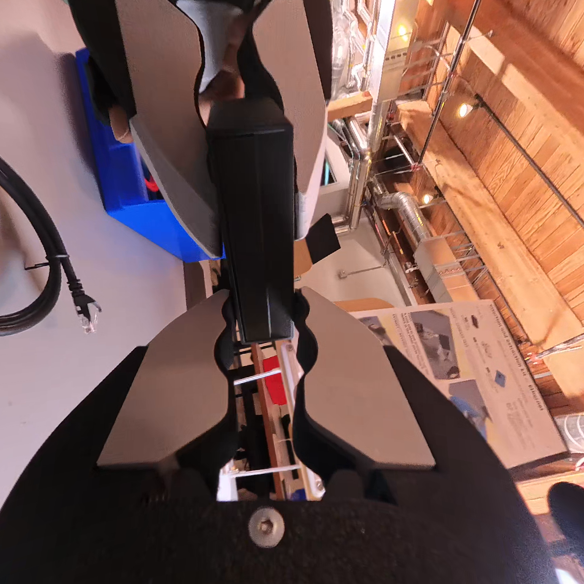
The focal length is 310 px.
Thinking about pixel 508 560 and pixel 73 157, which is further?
pixel 73 157

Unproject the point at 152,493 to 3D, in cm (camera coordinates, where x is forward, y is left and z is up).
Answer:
(5.6, 2.8, -4.1)

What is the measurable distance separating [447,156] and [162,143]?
15.084 ft

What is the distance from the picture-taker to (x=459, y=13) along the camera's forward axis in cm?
312.4

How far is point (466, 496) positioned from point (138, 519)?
0.059m

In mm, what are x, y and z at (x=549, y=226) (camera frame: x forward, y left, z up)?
(3057, -2295, 566)

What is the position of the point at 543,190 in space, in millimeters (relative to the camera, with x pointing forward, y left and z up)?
(3057, -2227, 887)

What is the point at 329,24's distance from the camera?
5.40 inches

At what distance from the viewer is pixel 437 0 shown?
3.394m

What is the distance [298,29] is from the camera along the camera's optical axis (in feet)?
0.429

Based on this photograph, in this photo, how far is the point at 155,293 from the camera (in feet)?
1.299

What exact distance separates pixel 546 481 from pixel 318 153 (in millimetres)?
3537

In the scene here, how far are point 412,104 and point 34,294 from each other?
5288 millimetres

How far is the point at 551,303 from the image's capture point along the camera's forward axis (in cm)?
302.3

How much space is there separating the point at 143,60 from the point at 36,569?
138 mm

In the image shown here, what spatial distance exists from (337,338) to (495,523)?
55mm

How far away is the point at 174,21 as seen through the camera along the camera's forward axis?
111 millimetres

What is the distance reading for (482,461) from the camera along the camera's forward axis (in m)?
0.065

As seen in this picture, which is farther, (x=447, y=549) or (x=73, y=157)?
(x=73, y=157)

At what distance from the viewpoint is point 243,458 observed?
2239 millimetres
